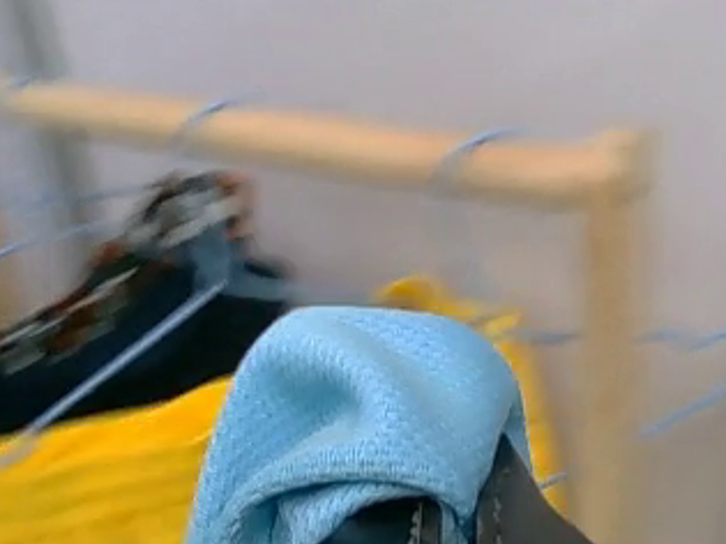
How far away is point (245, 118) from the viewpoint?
505mm

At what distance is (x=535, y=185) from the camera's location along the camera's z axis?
413 mm

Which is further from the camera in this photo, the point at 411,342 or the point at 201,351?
the point at 201,351

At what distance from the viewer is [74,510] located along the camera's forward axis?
53.4 cm

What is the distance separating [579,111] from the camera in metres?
0.628

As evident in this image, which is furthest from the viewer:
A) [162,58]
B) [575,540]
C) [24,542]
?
[162,58]

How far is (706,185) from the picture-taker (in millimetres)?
594

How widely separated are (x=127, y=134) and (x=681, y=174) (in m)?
0.357

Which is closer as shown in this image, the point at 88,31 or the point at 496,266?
the point at 496,266

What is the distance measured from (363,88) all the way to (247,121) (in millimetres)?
242

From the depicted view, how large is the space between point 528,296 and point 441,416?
2.090 feet

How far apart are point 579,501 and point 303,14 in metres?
0.447

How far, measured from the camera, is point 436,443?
0.105 metres

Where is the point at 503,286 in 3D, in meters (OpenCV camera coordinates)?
(0.118, 0.013, 0.746)

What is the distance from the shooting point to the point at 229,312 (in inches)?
25.70

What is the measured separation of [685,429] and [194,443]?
38.7cm

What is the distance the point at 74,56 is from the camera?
925mm

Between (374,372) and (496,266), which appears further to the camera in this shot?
(496,266)

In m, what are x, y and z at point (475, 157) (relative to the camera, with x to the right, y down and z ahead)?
(0.055, -0.054, 0.433)

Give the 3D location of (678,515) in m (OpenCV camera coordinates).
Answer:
(0.269, 0.208, 0.736)

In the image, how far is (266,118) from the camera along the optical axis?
50.0 cm

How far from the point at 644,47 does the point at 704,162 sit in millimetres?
86

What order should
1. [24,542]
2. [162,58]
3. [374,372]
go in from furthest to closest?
[162,58] → [24,542] → [374,372]
